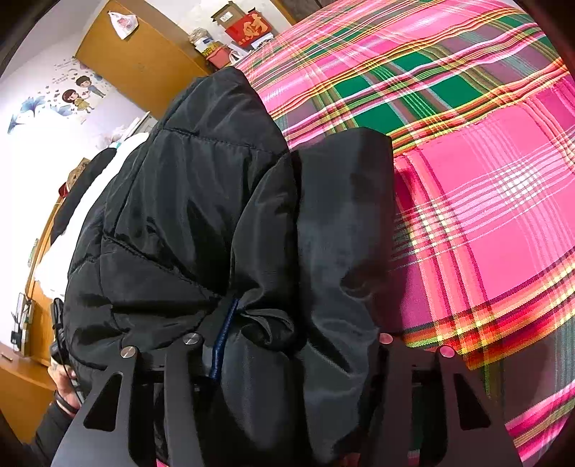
The spot at pixel <189, 411> appears at a camera distance of 4.4 centimetres.
From where the picture was taken, the spot at pixel <137, 229> is about 11.4 centimetres away.
A straight line from the spot at pixel <273, 144> to the spot at pixel <189, 411> would be 11.2 centimetres long.
When the spot at pixel <175, 402> and the spot at pixel <185, 188> are compared by camera distance, the farther is the spot at pixel <185, 188>.
The distance from the camera to the spot at pixel <347, 324> comes out to 7.7 centimetres.
The Euclidean distance from the spot at pixel <426, 86> to the spot at pixel <175, 402> measures 25.3 centimetres.
Comparing the spot at pixel <273, 144> and the spot at pixel <426, 86>, the more distant object is the spot at pixel <426, 86>.
